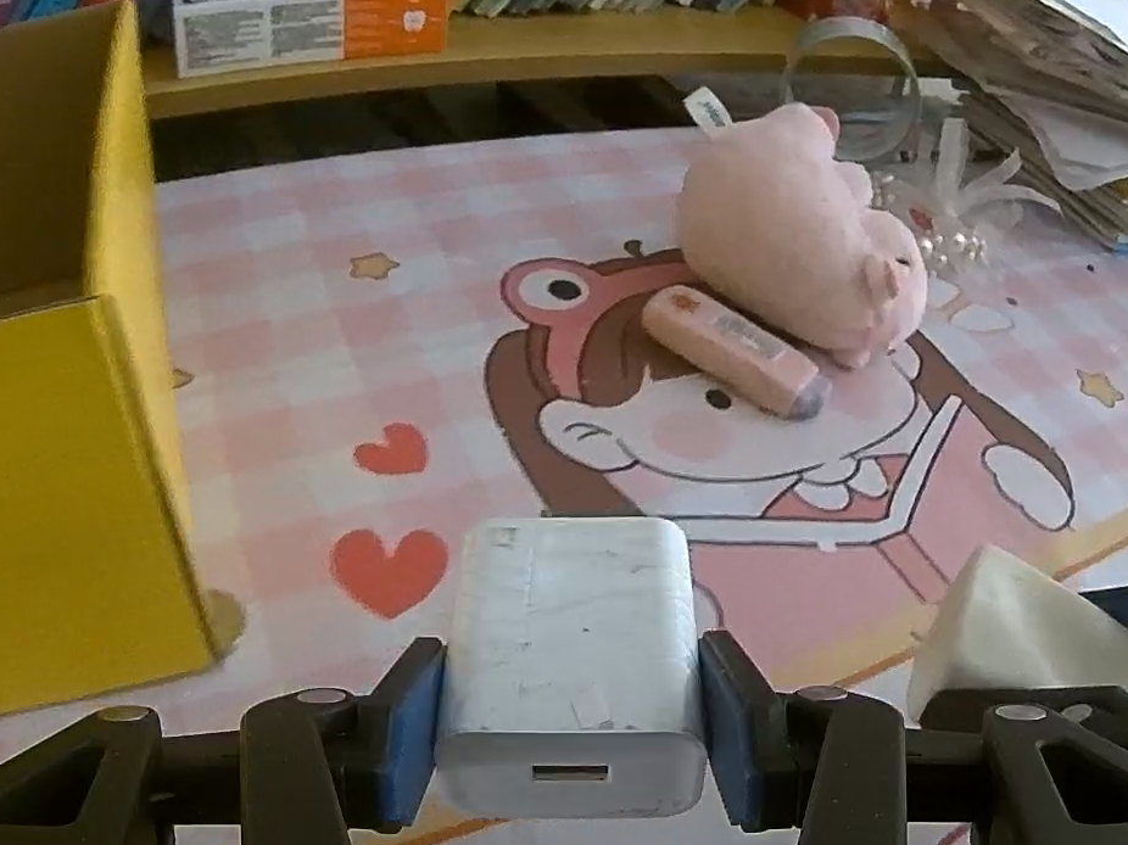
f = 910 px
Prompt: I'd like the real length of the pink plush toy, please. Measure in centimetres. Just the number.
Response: 10.7

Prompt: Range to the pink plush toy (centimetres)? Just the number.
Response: 33.1

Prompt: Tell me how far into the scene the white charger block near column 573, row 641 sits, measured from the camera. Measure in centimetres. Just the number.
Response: 14.0

